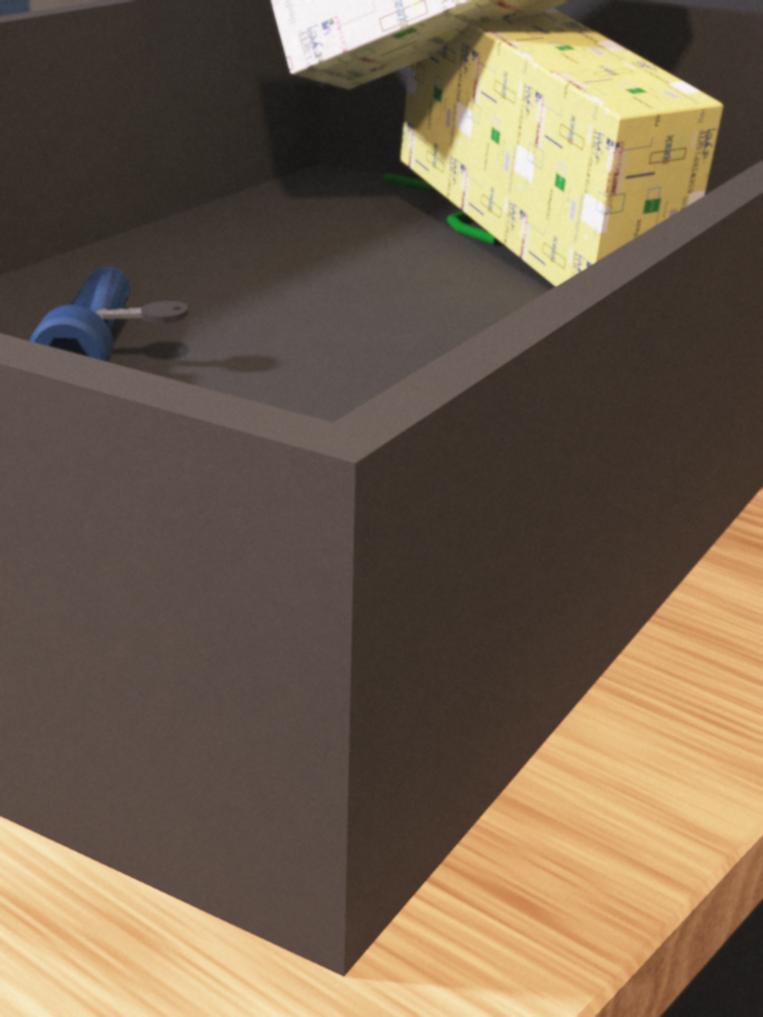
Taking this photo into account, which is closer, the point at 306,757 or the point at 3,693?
the point at 306,757

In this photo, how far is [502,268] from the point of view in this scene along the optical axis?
0.75 metres

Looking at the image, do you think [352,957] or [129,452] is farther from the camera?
[352,957]

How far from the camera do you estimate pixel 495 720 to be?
0.35m

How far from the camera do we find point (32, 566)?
31.1cm

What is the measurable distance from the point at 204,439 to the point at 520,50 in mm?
483

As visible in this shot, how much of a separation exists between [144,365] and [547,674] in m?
0.29

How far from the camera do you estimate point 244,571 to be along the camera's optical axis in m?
0.28

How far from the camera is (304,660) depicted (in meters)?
0.28

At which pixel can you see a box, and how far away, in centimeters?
[556, 138], 67.9 centimeters

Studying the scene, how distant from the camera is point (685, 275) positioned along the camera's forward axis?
38.8 centimetres

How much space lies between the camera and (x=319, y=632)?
0.901 ft

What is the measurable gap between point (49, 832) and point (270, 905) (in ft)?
0.21

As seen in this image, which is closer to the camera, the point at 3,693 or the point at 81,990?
the point at 81,990

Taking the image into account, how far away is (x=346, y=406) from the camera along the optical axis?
0.58m

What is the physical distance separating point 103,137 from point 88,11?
6.3 cm

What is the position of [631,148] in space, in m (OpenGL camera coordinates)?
(0.110, 0.159, -0.645)

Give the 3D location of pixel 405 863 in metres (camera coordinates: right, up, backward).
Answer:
(0.005, -0.079, -0.323)
